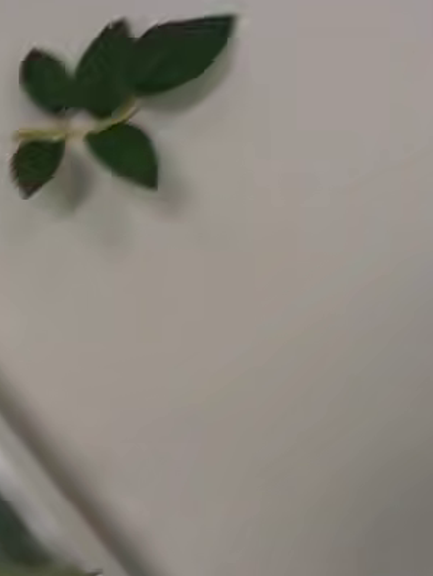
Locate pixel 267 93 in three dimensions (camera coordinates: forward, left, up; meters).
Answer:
(0.328, -0.028, 0.110)

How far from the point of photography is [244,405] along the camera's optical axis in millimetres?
312

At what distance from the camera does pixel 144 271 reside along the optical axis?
0.315 meters

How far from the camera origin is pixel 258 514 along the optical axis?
307 mm

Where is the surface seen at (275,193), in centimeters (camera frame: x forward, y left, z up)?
(32.3, -3.3, 5.3)

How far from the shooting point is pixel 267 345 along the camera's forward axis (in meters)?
0.315

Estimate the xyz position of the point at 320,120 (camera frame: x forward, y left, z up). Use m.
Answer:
(0.328, -0.058, 0.094)

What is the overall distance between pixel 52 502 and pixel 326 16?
0.998 ft

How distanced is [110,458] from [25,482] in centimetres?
5.1

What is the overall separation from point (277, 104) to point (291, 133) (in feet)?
0.061

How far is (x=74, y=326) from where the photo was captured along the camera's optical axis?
31.1cm

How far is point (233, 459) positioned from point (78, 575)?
99 millimetres

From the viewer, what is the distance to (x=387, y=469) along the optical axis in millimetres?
313

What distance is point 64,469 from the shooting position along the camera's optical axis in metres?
0.304

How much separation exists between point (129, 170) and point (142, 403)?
0.127 metres

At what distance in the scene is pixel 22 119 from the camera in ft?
1.047

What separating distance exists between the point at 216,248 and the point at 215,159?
50 millimetres

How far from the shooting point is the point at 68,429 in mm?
306
